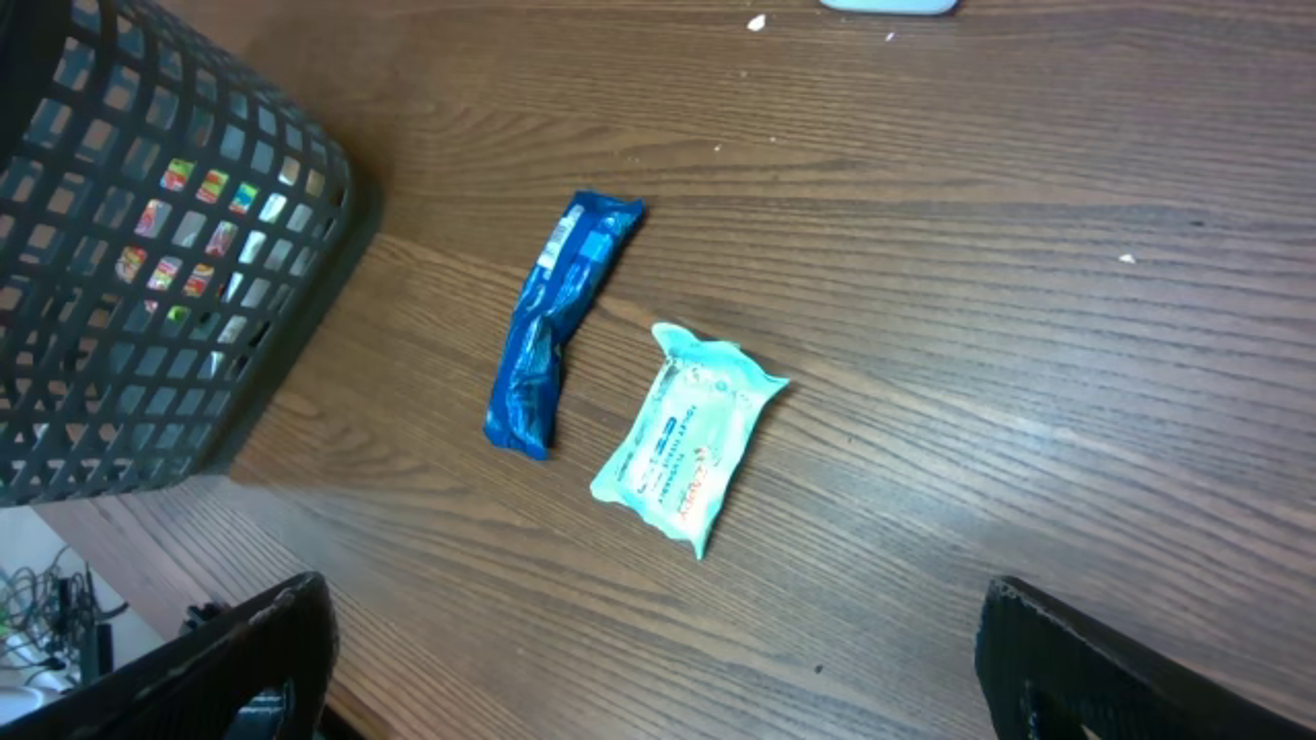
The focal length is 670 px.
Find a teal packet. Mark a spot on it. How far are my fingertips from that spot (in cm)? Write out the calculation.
Where the fingertips would meet: at (650, 611), depth ≈ 9.5 cm
Teal packet: at (669, 469), depth ≈ 39.2 cm
Ahead = object depth − fingertip depth = 39.2 − 9.5 = 29.7 cm
Right of the fingertips ≈ 1.0 cm
Down from the fingertips ≈ 2.5 cm
Distance = √(ahead² + right² + down²) = √(29.7² + 1.0² + 2.5²) = 29.8 cm
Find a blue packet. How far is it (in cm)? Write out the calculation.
Position in the image: (597, 225)
Opposite edges: (505, 447), (603, 196)
Apparent span = √((603 − 505)² + (447 − 196)²) = 269 px
Physical span ≈ 18.4 cm
Distance from the camera = focal length × physical span / apparent span = 670 × 18.4 / 269 = 45.8 cm
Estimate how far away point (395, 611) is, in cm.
50.3
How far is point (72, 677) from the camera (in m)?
2.22
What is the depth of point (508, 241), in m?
0.51
